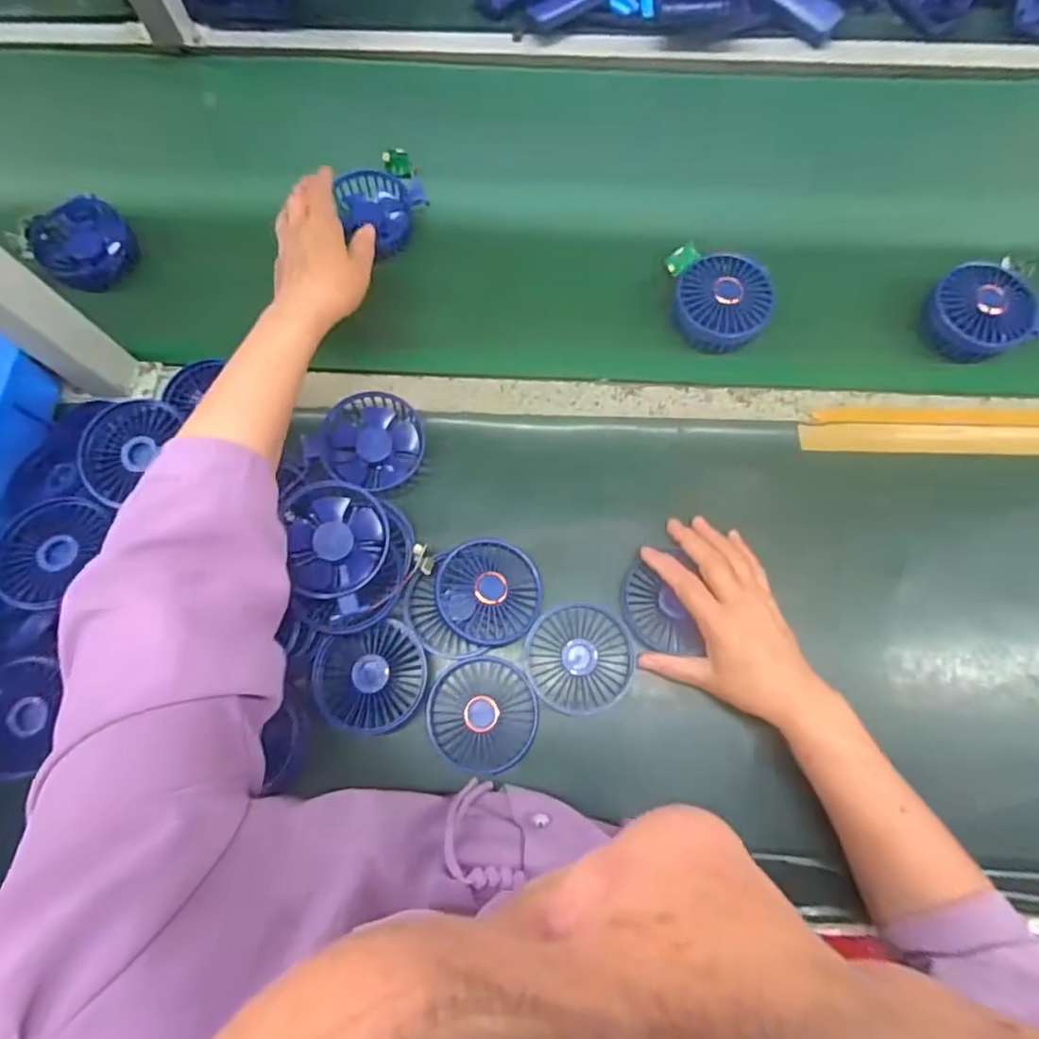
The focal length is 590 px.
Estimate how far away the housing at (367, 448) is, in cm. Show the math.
Opposite edges: (309, 443), (425, 442)
Physical size ≈ 10.2 cm
Apparent size = √((425 − 309)² + (443 − 442)²) = 116 px
Distance from the camera = focal length × physical size / apparent size = 590 × 10.2 / 116 = 51.9 cm
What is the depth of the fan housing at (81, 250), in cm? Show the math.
Opposite edges: (25, 245), (138, 245)
Physical size ≈ 11.5 cm
Apparent size = 138 − 25 = 113 px
Distance from the camera = focal length × physical size / apparent size = 590 × 11.5 / 113 = 60.0 cm
